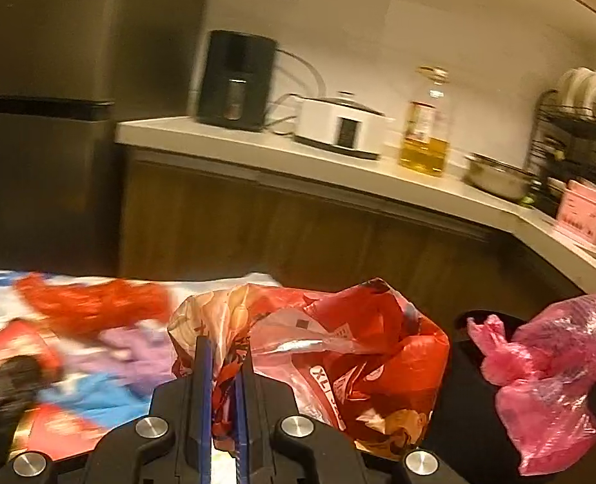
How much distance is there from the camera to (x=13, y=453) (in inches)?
5.90

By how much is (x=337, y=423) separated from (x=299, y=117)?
110.4cm

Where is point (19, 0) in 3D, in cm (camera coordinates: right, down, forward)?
(-59.8, -57.1, 61.7)

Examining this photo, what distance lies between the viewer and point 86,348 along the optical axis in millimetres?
329

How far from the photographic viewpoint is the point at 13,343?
23.2 centimetres

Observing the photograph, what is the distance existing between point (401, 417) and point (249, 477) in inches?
2.67

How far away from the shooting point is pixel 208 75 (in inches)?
43.52

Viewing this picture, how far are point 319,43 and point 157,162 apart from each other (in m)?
0.78

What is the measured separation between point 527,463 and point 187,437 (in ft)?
0.61

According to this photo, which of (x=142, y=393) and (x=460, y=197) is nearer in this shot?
(x=142, y=393)

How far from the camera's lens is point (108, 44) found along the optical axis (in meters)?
0.69

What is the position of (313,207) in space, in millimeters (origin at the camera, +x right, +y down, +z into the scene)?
(36, -80, 916)

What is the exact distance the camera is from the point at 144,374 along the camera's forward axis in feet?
0.94

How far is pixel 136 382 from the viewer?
28.4cm

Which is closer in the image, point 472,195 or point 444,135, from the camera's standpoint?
point 472,195

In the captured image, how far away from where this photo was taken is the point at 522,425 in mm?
174

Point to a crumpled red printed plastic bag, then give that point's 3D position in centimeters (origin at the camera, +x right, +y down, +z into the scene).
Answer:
(349, 361), at (1.7, 3.8, 12.5)

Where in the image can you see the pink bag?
(555, 374)

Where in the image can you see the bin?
(471, 412)

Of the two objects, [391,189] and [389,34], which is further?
[389,34]
